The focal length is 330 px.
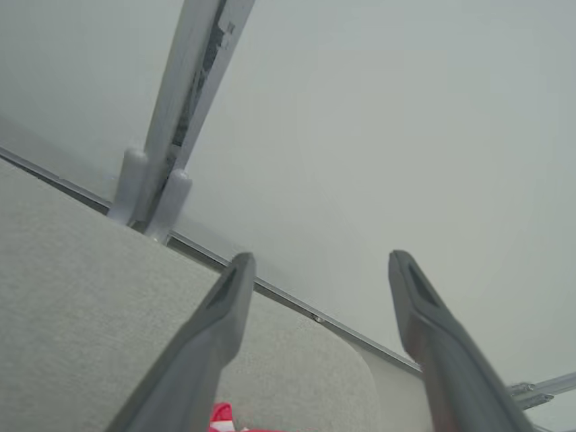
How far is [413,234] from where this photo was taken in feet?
1.727

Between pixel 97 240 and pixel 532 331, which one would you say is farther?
pixel 532 331

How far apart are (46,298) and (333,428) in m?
0.283

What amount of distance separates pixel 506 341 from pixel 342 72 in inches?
22.47

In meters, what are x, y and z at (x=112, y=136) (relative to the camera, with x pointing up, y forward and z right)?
(0.129, 0.578, -0.285)

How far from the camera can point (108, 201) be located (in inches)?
26.74

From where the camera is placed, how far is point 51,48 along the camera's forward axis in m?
0.504

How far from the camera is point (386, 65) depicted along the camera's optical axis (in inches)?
15.93

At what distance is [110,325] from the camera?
280mm

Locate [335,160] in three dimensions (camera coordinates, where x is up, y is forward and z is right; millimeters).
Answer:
(83, 500, 71)

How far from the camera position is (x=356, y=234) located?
567mm

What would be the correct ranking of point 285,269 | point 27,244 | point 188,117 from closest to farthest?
point 27,244 < point 188,117 < point 285,269

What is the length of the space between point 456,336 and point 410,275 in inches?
0.85

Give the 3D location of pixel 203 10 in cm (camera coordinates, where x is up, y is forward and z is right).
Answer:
(25.3, 43.2, -10.4)

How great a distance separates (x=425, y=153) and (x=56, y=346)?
1.461 feet

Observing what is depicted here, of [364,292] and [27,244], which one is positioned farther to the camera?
[364,292]

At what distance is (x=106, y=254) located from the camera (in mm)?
322

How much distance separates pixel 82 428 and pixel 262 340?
167 millimetres

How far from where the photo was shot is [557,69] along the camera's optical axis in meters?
0.344

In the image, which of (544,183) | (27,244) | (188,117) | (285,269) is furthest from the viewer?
(285,269)

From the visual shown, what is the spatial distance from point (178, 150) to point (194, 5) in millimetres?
223

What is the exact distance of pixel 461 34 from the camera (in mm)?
360
